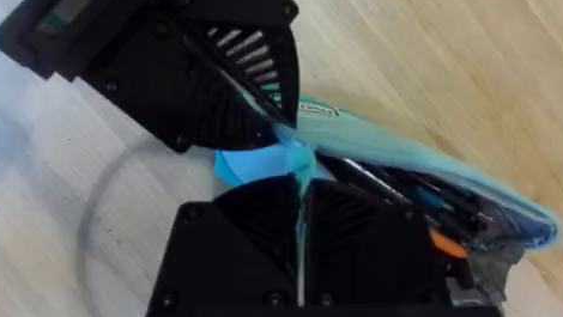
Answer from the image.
Input: farther from camera: point (x=526, y=315) than the orange pen at (x=448, y=244)?
Output: Yes.
Input: So how far is point (x=212, y=294) from the orange pen at (x=448, y=244)? Use centimeters. Leave out the unit.
Output: 22.2
Input: For this image, determine the depth of the dark pen at (x=388, y=187). Use centimeters. Leave out the unit.
Output: 27.4
Input: Say the depth of point (x=85, y=178). Use centimeters. Leave out the unit.
Output: 31.2
